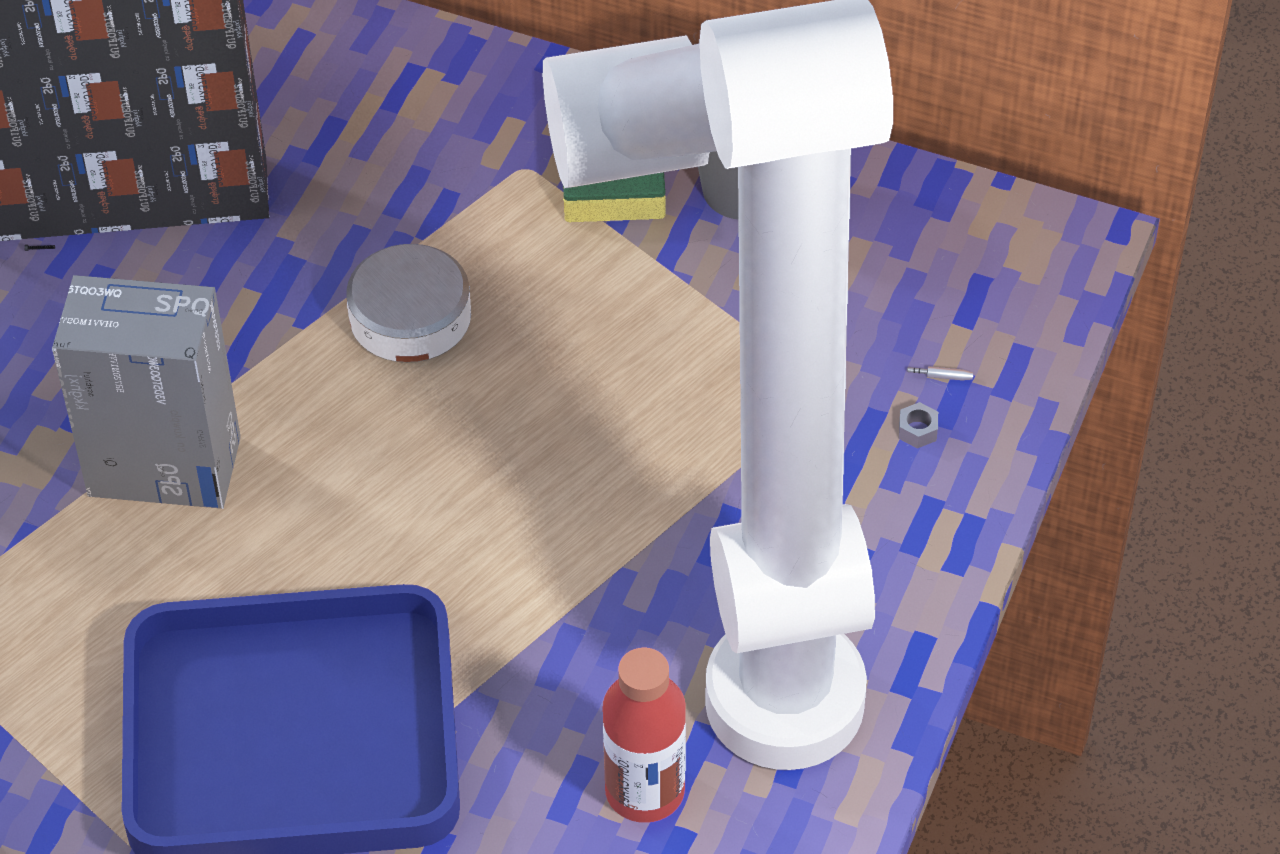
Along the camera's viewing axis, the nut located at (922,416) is 2.18m out.
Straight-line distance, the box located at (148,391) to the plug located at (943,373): 0.54m.
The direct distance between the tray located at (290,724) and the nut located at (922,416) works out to 0.48m.
